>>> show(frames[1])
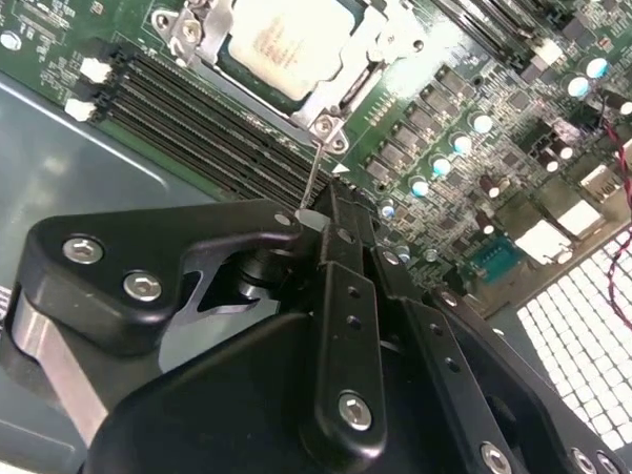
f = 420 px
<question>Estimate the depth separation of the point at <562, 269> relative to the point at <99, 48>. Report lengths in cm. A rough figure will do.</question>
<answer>Something like 3 cm.</answer>
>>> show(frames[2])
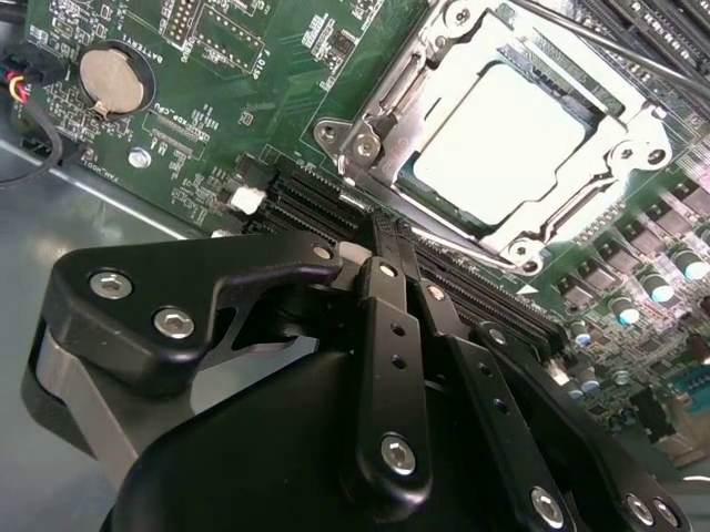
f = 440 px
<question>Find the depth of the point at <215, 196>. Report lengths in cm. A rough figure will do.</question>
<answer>Depth: 17 cm.</answer>
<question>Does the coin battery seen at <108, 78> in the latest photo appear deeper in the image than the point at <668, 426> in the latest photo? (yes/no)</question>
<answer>No</answer>
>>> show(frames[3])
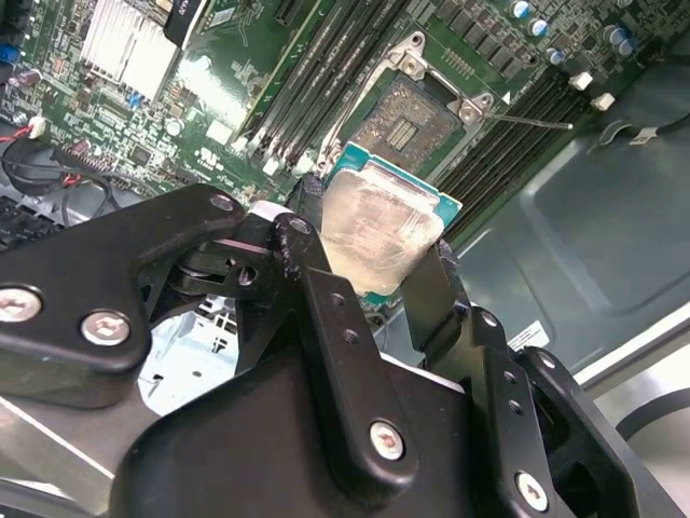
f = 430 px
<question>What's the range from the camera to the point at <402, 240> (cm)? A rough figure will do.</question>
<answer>Around 15 cm.</answer>
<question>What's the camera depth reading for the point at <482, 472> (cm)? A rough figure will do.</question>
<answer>Approximately 7 cm.</answer>
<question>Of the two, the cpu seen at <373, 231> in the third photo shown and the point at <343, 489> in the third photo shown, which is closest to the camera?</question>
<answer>The point at <343, 489> in the third photo shown is closer to the camera.</answer>
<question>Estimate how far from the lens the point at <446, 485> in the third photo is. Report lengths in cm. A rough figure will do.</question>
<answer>Roughly 7 cm.</answer>
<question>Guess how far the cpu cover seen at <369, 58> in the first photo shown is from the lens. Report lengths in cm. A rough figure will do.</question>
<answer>Around 18 cm.</answer>
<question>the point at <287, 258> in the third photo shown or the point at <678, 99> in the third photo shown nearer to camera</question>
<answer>The point at <287, 258> in the third photo shown is nearer.</answer>
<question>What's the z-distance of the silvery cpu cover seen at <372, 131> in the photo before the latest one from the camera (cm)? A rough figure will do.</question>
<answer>About 14 cm.</answer>
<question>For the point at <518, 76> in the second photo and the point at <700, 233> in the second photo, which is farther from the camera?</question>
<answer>the point at <700, 233> in the second photo</answer>
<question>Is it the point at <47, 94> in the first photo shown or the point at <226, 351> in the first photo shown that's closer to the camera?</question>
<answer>I'd say the point at <226, 351> in the first photo shown.</answer>
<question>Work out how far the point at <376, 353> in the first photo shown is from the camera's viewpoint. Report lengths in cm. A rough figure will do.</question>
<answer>Close to 8 cm.</answer>
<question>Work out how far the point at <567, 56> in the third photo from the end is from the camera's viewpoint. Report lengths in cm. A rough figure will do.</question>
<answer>It's roughly 18 cm from the lens.</answer>
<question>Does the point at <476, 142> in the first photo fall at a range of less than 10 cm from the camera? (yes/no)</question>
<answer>No</answer>
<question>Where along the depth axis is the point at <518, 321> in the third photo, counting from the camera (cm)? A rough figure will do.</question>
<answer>Maybe 24 cm.</answer>
